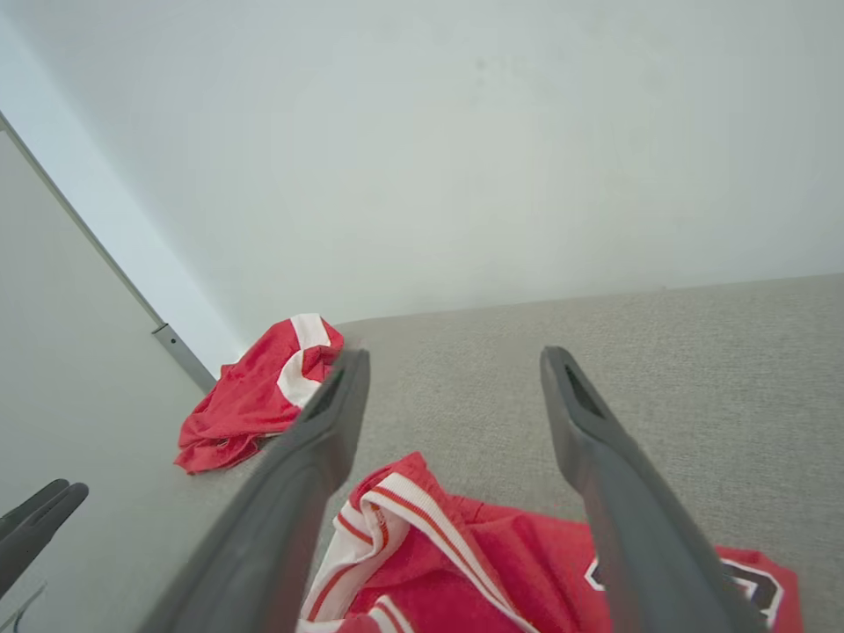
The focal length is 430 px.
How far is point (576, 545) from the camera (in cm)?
19.1
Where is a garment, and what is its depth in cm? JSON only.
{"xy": [248, 410], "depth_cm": 43.0}
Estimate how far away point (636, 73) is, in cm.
45.2
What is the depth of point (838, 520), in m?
0.182
